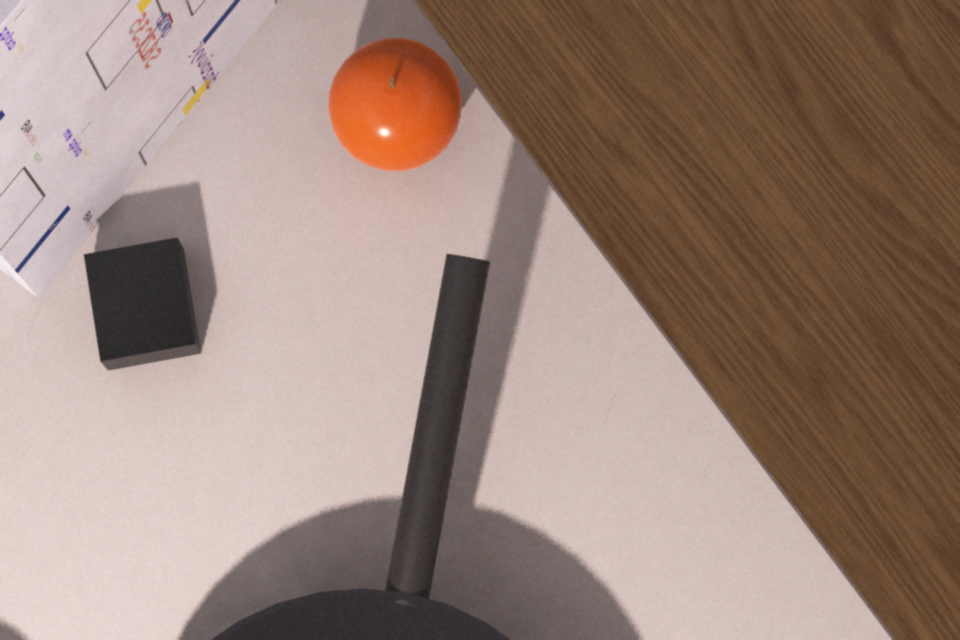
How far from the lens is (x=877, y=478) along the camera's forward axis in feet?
6.59

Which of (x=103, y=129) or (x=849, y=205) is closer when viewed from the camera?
(x=103, y=129)

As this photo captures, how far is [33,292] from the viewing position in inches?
47.99

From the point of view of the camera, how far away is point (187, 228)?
123.9cm

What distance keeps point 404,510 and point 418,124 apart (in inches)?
7.61

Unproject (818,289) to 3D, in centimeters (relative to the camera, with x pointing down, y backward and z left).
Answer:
(-2.6, -204.1, -29.1)

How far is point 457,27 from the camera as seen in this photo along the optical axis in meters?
2.09

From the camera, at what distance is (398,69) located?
1.19 m

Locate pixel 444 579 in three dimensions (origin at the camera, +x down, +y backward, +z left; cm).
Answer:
(13.1, -120.1, 1.8)

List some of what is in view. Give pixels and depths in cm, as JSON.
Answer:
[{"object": "block", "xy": [142, 304], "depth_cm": 120.5}]

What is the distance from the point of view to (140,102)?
3.842 ft

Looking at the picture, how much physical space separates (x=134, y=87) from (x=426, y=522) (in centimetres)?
25.4

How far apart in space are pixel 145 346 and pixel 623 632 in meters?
0.28

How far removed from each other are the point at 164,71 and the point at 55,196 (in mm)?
83

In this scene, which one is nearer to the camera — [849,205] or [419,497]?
[419,497]

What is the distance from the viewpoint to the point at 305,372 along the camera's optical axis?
4.012ft

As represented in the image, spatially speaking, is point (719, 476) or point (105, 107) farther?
point (719, 476)

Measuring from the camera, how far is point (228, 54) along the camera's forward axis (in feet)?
4.08
